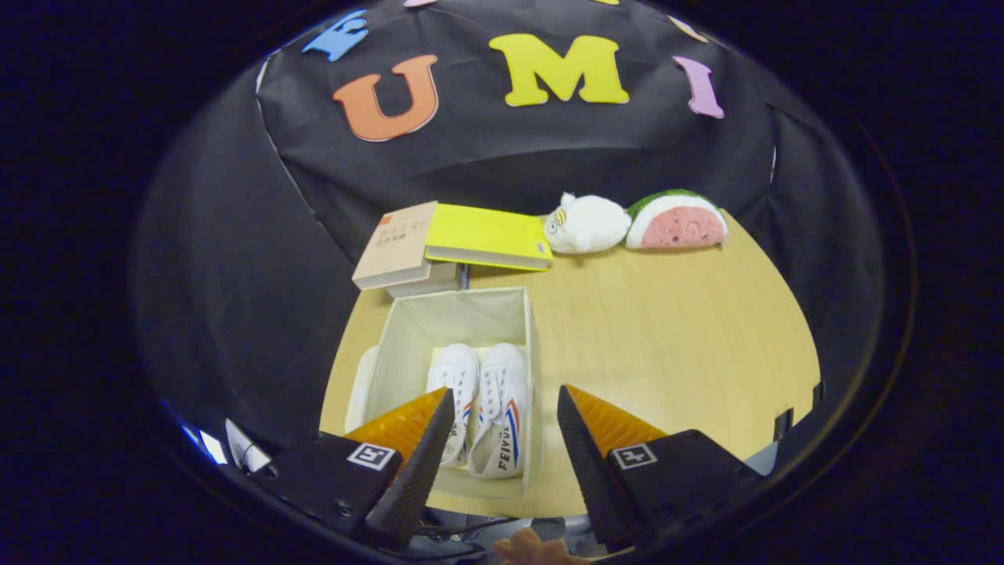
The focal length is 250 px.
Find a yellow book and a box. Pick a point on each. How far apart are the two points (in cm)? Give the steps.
Yellow book: pixel (479, 236), depth ≈ 49.8 cm
Box: pixel (479, 318), depth ≈ 36.0 cm
Difference in the image plane ≈ 17.1 cm
Depth difference = 49.8 - 36.0 = 13.8 cm
Straight-line distance = sqrt(difference in the image plane^2 + depth difference^2) = sqrt(17.1^2 + 13.8^2) = 22.0 cm
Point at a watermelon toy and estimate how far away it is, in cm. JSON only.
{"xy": [678, 220], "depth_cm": 43.5}
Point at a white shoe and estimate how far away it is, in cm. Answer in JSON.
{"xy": [455, 366], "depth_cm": 35.7}
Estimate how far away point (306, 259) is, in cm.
64.1
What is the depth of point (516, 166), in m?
0.630
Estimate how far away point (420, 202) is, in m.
0.704
